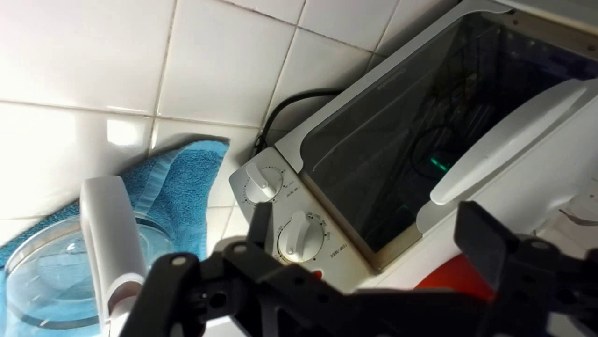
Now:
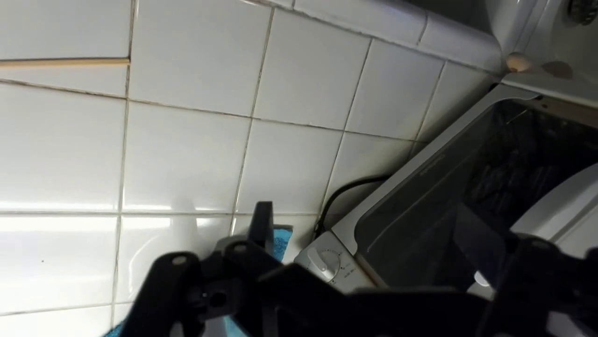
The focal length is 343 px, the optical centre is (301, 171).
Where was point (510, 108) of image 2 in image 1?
[477, 25]
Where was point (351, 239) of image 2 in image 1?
[296, 156]
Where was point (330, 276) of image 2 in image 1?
[270, 194]
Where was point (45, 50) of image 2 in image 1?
out of view
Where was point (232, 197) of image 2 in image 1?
[154, 94]
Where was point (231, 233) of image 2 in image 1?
[154, 141]
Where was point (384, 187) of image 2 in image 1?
[336, 102]
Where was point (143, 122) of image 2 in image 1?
out of view
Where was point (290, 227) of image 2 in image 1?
[227, 140]
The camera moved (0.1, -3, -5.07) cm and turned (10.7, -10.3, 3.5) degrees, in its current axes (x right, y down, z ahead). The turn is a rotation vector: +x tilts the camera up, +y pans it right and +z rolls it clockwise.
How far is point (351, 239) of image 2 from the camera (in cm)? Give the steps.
In image 1: (296, 156)
Lens distortion: small
Corrected for the turn = (296, 156) rotated by (-10.7, 10.3, -3.5) degrees = (360, 219)
Disparity in y = 219 - 239 = -20 px
Pixels from centre = 219 - 171 = 48 px
Depth = (focal length * move down - pixels from centre * move ahead) / disparity = (343 * (-3) - 48 * (-5.07)) / (-20) = (-1029 - (-243.36)) / (-20) = -785.64 / (-20) = 39.3 cm
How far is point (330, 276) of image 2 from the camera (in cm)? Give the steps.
In image 1: (270, 194)
Lens distortion: small
Corrected for the turn = (270, 194) rotated by (-10.7, 10.3, -3.5) degrees = (335, 260)
Disparity in y = 260 - 276 = -16 px
Pixels from centre = 260 - 171 = 89 px
Depth = (focal length * move down - pixels from centre * move ahead) / disparity = (343 * (-3) - 89 * (-5.07)) / (-16) = (-1029 - (-451.23)) / (-16) = -577.77 / (-16) = 36.1 cm
